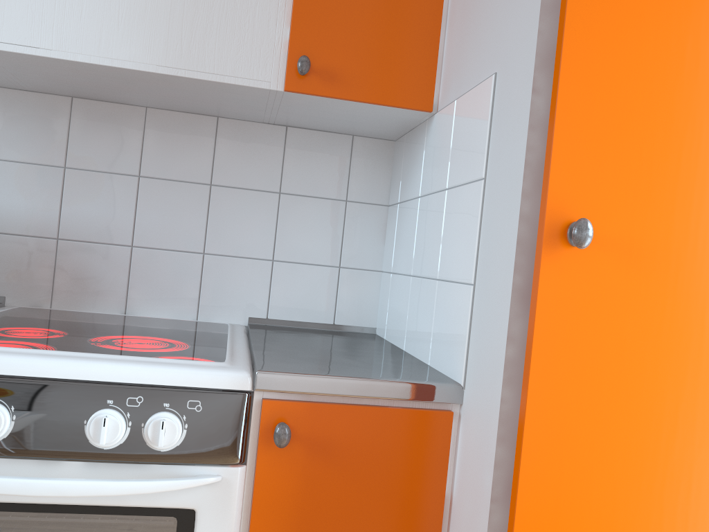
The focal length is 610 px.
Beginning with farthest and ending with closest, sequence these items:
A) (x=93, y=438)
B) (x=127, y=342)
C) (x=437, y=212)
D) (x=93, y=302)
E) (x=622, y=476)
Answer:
1. (x=93, y=302)
2. (x=437, y=212)
3. (x=127, y=342)
4. (x=93, y=438)
5. (x=622, y=476)

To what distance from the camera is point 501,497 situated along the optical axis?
0.93 metres

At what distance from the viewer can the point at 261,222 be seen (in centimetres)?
168

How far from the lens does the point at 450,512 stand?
1081 millimetres

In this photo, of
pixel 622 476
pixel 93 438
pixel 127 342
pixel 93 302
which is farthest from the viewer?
pixel 93 302

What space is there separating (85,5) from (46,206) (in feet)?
1.82

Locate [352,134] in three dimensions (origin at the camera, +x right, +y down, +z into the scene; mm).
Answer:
(46, -348, 1707)

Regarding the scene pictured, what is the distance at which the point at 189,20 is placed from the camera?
1304 mm

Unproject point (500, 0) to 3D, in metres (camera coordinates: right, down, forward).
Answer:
(0.29, -0.46, 1.09)

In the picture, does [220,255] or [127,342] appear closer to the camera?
[127,342]

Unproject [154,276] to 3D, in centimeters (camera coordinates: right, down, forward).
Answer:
(-48, 4, 163)

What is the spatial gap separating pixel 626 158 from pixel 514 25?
33 centimetres

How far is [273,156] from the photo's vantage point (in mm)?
1682

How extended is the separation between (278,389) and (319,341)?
0.44m

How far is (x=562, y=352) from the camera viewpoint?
2.71ft

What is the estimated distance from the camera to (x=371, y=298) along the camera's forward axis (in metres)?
1.73

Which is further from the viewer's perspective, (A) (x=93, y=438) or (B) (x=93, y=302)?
(B) (x=93, y=302)

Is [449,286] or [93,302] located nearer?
[449,286]

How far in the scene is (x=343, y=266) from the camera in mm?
1718

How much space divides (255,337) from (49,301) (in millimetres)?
595

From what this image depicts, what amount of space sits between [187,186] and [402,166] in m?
0.58

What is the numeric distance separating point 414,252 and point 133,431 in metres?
0.75

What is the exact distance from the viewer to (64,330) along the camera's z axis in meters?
1.23
